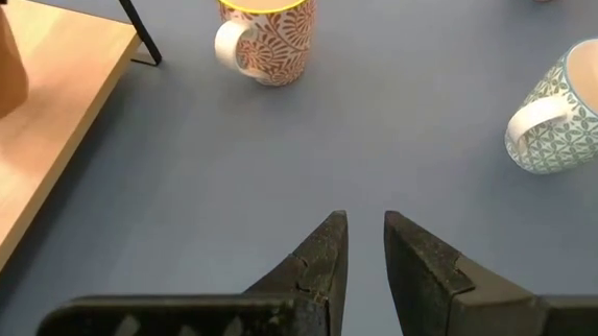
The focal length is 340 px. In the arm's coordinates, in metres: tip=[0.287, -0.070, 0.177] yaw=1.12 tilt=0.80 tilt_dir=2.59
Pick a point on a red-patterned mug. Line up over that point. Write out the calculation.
Red-patterned mug: at (264, 22)
Where the gripper would land: (325, 286)
Gap right in the picture ≈ -0.056 m
Gap up in the picture ≈ 0.181 m
Picture right, in the arm's axes = (cos(yaw), sin(yaw)) = (cos(1.12), sin(1.12)) = (0.436, 0.900)
Picture up, in the arm's axes = (-sin(yaw), cos(yaw)) = (-0.900, 0.436)
Move = gap right × picture right + gap up × picture up = -0.056 × (0.436, 0.900) + 0.181 × (-0.900, 0.436) = (-0.187, 0.029) m
New position = tip + move = (0.287, -0.070) + (-0.187, 0.029) = (0.100, -0.041) m
Length of the move = √((-0.187)² + 0.029²) = 0.189 m
Already lined up (within 0.02 m)? 0.189 ≥ 0.02, so no
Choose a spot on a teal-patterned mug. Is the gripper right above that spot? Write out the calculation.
Teal-patterned mug: at (583, 106)
Where the gripper would land: (325, 286)
Gap right in the picture ≈ 0.174 m
Gap up in the picture ≈ 0.110 m
Picture right, in the arm's axes = (cos(yaw), sin(yaw)) = (cos(1.12), sin(1.12)) = (0.436, 0.900)
Picture up, in the arm's axes = (-sin(yaw), cos(yaw)) = (-0.900, 0.436)
Move = gap right × picture right + gap up × picture up = 0.174 × (0.436, 0.900) + 0.110 × (-0.900, 0.436) = (-0.023, 0.205) m
New position = tip + move = (0.287, -0.070) + (-0.023, 0.205) = (0.264, 0.135) m
Length of the move = √((-0.023)² + 0.205²) = 0.206 m
Lined up (within 0.02 m)? 0.206 ≥ 0.02, so no
